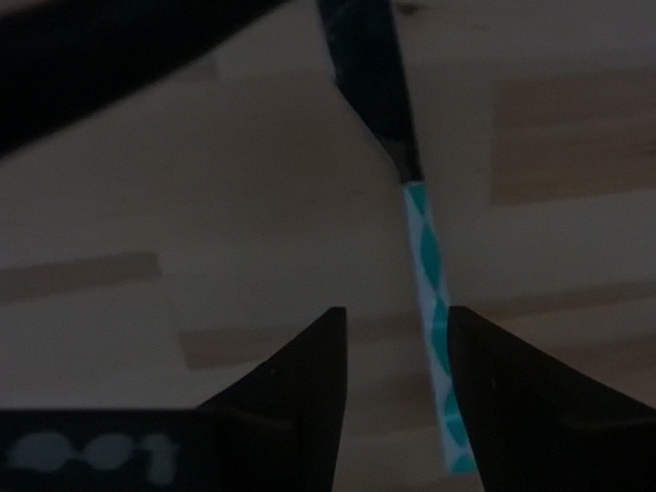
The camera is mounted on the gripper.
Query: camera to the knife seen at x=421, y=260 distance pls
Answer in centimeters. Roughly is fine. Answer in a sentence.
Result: I'd say 14 centimetres.
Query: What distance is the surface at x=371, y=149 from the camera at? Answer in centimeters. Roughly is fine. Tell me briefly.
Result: Maybe 13 centimetres.
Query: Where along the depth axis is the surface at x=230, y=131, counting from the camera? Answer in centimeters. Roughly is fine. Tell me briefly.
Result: 12 centimetres, roughly.
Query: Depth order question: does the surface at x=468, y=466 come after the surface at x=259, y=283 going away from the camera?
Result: Yes
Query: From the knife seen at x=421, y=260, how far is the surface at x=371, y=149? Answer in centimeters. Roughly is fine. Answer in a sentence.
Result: It comes to 4 centimetres.
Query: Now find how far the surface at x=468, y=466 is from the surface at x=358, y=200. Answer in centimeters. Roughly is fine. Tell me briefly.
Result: About 13 centimetres, straight-line.
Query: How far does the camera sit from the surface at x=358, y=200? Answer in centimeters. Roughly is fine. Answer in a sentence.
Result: It's 14 centimetres away.
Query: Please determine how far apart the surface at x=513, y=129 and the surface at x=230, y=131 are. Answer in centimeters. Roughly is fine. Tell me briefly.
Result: approx 8 centimetres
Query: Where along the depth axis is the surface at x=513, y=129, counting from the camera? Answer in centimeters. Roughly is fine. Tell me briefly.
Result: 13 centimetres or so.
